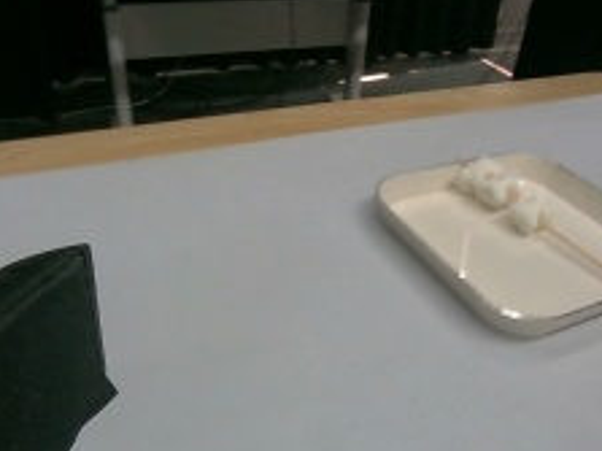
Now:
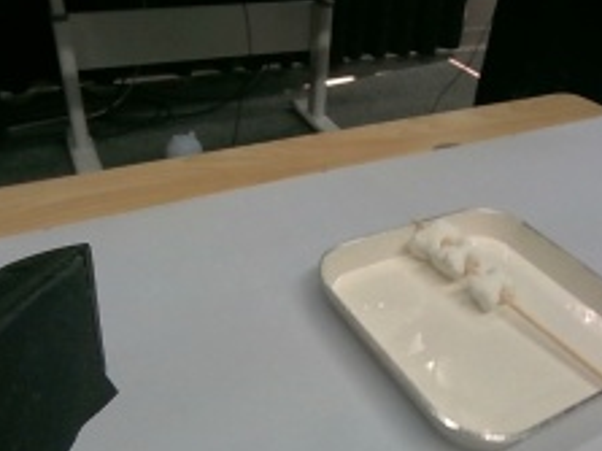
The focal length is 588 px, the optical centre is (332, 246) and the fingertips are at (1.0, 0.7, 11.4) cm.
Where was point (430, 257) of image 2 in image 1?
[474, 190]
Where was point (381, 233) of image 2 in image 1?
[430, 169]
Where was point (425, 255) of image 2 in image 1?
[469, 188]
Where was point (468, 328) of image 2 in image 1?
[510, 247]
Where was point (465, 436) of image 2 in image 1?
[509, 318]
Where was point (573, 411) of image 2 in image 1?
out of view
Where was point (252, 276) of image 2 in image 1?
[312, 202]
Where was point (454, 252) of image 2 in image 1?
[497, 184]
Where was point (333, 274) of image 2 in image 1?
[389, 199]
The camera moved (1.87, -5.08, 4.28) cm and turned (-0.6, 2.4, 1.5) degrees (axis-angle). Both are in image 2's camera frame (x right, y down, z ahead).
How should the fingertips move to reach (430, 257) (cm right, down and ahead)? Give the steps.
In image 1: (474, 190)
Lens distortion: small
Without the rotation = (474, 190) rotated by (0.6, -2.4, -1.5) degrees = (447, 181)
Parallax in y = 181 - 257 = -76 px
Pixels from centre = 181 - 246 = -65 px
Depth = (focal length * move down - pixels from centre * move ahead) / parallax = (588 * (-5.08) - (-65) * 4.28) / (-76) = (-2987.04 - (-278.2)) / (-76) = -2708.84 / (-76) = 35.6 cm
Right of the camera = (x - centre x) * depth / focal length = (430 - 332) * 35.6 / 588 = 5.9 cm
Down from the camera = (y - centre y) * depth / focal length = (257 - 246) * 35.6 / 588 = 0.7 cm
From the fingertips = (right, down, depth) - fingertips = (5.9, 0.7, 35.6) - (1.0, 0.7, 11.4) = (4.9, 0.0, 24.2) cm
Between the fingers? no
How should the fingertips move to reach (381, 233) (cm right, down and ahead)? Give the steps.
In image 1: (430, 169)
Lens distortion: small
Without the rotation = (430, 169) rotated by (0.6, -2.4, -1.5) degrees = (403, 161)
Parallax in y = 161 - 233 = -72 px
Pixels from centre = 161 - 246 = -85 px
Depth = (focal length * move down - pixels from centre * move ahead) / parallax = (588 * (-5.08) - (-85) * 4.28) / (-72) = (-2987.04 - (-363.8)) / (-72) = -2623.24 / (-72) = 36.4 cm
Right of the camera = (x - centre x) * depth / focal length = (381 - 332) * 36.4 / 588 = 3.0 cm
Down from the camera = (y - centre y) * depth / focal length = (233 - 246) * 36.4 / 588 = -0.8 cm
From the fingertips = (right, down, depth) - fingertips = (3.0, -0.8, 36.4) - (1.0, 0.7, 11.4) = (2.0, -1.5, 25.0) cm
Between the fingers? no
